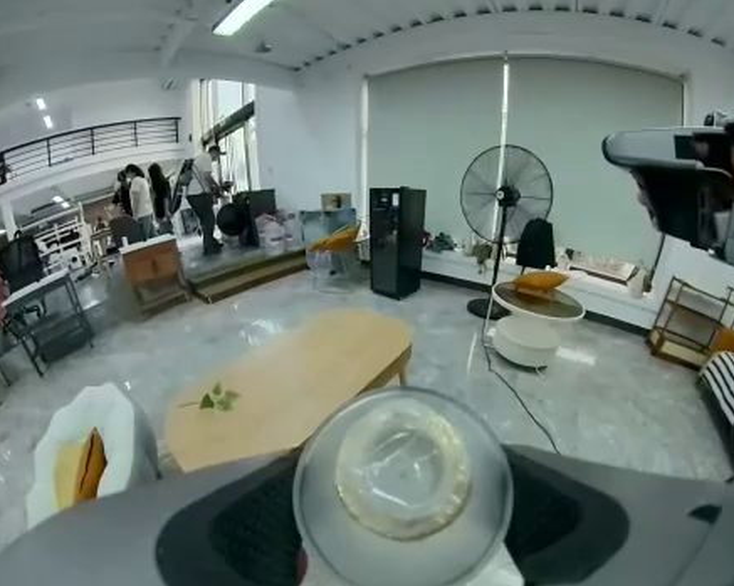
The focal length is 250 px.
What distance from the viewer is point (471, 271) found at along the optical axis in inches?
111.04

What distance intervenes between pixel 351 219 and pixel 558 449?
11.215ft

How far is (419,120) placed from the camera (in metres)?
2.839

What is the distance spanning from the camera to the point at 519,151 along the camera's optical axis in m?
1.696

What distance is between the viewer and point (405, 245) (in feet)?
8.190

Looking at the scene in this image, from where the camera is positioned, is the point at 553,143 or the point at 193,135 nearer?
the point at 553,143

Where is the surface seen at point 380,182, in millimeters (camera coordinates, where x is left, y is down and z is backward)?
(-166, -1557, -3444)

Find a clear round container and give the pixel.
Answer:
[403, 489]

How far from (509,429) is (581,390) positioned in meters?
0.695

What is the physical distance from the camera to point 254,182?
5.498m

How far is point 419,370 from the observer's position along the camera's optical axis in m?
1.597

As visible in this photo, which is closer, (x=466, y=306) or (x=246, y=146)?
(x=466, y=306)

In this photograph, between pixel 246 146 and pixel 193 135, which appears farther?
pixel 193 135

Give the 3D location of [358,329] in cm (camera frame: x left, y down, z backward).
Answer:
(4.0, 16.9, -115.2)

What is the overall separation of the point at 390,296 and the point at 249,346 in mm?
1470

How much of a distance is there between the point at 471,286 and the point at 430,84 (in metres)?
2.540

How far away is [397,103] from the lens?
9.605ft

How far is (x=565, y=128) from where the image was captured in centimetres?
192.3
